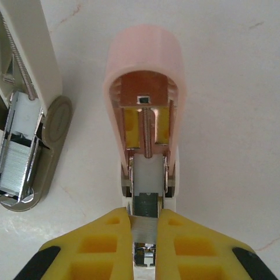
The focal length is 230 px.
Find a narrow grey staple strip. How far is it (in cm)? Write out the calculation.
Pixel: (144, 230)
Edges: (141, 242), (143, 216)
Apparent span = sqrt((143 - 141)^2 + (242 - 216)^2) = 26 px
True span: about 1.1 cm
Depth = focal length * true span / apparent span = 230 * 1.1 / 26 = 9.7 cm
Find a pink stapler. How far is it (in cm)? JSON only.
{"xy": [143, 76], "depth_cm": 6.3}
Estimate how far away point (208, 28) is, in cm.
11.9
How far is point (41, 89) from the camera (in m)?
0.09
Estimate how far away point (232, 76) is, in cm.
11.9
